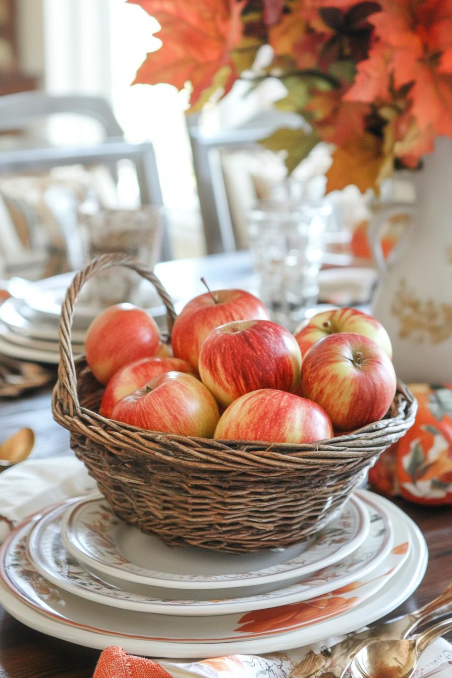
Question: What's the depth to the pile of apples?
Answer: I'd estimate 746 millimeters.

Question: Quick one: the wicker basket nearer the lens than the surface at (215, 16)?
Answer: Yes.

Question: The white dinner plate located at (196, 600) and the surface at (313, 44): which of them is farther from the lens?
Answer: Probably the surface at (313, 44).

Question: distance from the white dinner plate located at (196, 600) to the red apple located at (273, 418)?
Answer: About 119 millimeters, straight-line.

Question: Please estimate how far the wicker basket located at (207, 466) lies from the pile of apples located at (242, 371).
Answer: It comes to 99 millimeters.

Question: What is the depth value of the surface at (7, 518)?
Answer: I'd estimate 791 millimeters.

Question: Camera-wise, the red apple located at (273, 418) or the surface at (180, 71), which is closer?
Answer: It looks like the red apple located at (273, 418) is nearer.

